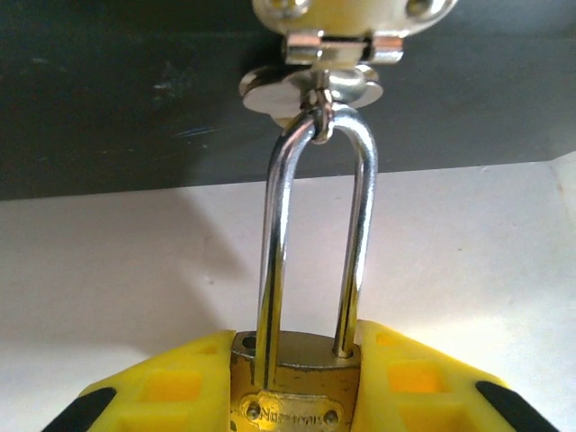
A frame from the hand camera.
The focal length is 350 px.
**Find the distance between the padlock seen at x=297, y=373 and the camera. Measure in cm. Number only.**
7

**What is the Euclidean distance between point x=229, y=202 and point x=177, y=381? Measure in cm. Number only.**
5

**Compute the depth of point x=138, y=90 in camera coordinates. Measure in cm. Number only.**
6

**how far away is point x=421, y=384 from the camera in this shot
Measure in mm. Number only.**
70

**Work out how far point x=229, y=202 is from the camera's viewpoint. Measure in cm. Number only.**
11

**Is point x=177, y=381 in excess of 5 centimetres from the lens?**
yes

